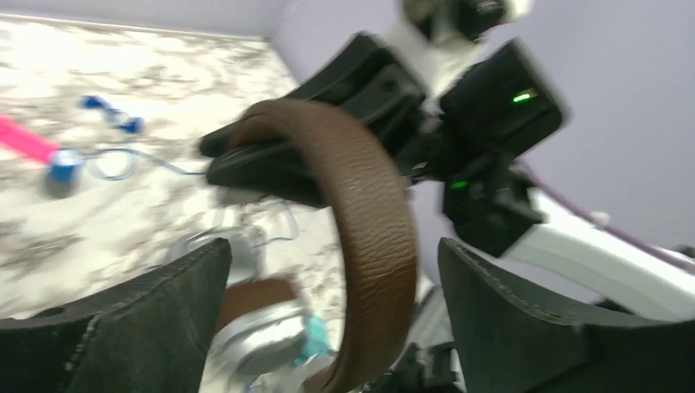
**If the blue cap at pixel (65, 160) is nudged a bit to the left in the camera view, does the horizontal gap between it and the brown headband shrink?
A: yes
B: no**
B

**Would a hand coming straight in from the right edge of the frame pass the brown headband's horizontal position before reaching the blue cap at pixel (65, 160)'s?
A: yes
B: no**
A

